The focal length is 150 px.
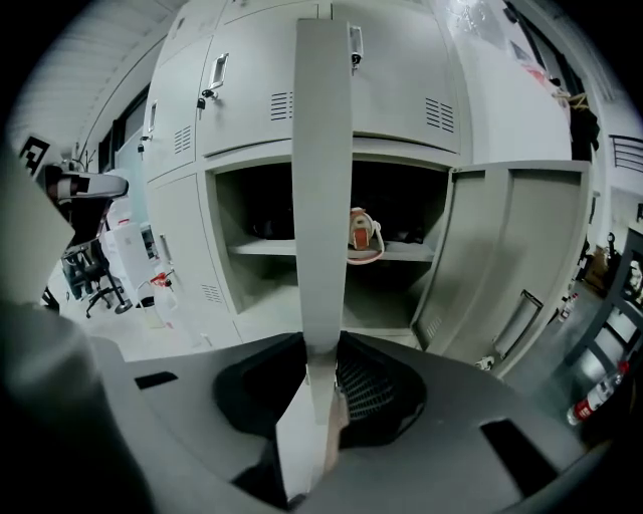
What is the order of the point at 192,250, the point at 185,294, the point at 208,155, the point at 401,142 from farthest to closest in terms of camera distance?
1. the point at 185,294
2. the point at 192,250
3. the point at 208,155
4. the point at 401,142

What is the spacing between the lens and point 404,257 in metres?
0.36

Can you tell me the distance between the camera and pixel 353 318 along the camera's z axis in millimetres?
425

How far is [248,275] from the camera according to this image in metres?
0.48

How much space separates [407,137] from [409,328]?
18.48 inches

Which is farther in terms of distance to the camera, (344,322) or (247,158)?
(344,322)

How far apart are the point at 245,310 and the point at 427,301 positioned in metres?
0.53

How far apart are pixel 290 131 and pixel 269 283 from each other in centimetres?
49.1

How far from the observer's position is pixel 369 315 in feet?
1.44

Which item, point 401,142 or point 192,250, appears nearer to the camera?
point 401,142

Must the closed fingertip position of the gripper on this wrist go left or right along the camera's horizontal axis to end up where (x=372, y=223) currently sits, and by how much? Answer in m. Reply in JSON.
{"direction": "right", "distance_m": 0.126}

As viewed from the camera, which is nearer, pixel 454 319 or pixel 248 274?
pixel 454 319

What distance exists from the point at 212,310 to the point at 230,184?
0.42 meters

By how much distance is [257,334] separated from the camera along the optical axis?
1.509 ft

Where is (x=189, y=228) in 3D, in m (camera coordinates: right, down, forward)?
(-0.363, -0.078, 0.335)

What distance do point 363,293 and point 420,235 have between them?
0.28 meters

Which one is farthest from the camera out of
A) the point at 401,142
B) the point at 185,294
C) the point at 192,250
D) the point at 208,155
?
the point at 185,294

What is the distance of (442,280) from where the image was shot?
0.29m

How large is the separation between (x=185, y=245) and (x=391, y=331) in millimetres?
653

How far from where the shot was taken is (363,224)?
13.27 inches

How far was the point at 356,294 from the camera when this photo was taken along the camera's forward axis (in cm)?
53.4

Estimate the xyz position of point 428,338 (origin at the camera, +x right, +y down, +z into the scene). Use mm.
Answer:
(265, 204, 306)

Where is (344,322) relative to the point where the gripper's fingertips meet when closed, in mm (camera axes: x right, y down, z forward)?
(70, 133, 301)

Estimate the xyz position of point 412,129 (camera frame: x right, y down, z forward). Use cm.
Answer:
(16.2, -23.0, 20.0)

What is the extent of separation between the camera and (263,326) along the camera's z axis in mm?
438

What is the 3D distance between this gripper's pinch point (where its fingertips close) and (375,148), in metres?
0.30

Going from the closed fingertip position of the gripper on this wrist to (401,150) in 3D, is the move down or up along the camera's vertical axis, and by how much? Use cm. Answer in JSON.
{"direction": "up", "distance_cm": 25.0}
